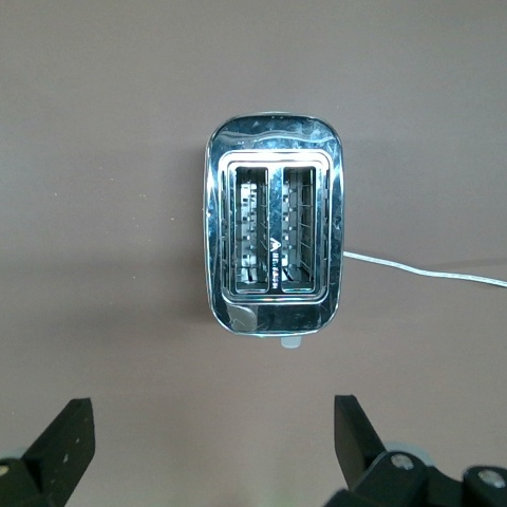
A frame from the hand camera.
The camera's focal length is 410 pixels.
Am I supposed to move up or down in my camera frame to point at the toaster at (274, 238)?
Up
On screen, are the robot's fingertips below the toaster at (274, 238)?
Yes
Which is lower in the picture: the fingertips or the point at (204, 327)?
The fingertips
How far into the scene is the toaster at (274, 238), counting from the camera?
Approx. 45.7 cm
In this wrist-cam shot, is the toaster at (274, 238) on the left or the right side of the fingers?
Right
